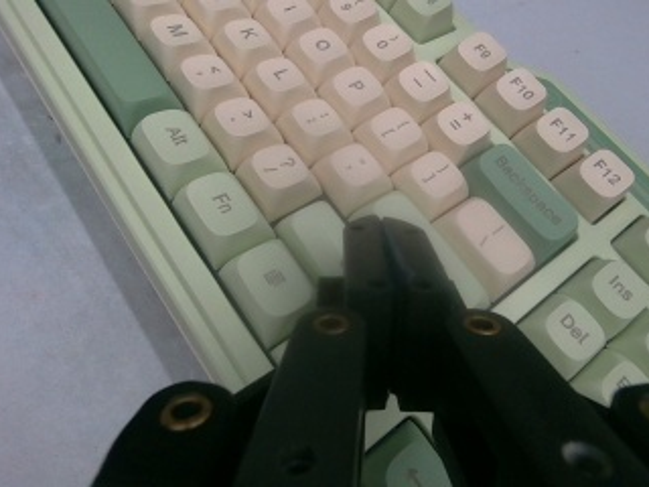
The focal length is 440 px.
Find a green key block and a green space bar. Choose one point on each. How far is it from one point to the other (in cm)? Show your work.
Green key block: pixel (503, 179), depth ≈ 12.7 cm
Green space bar: pixel (124, 78), depth ≈ 12.1 cm
Difference across the image ≈ 11.0 cm
Depth difference = 12.7 - 12.1 = 0.6 cm
Straight-line distance = √(difference across the image² + depth difference²) = √(11.0² + 0.6²) = 11.0 cm
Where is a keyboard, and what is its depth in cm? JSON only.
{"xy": [274, 118], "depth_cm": 12.9}
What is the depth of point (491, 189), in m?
0.127
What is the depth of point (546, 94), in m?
0.142
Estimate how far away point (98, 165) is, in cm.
11.6
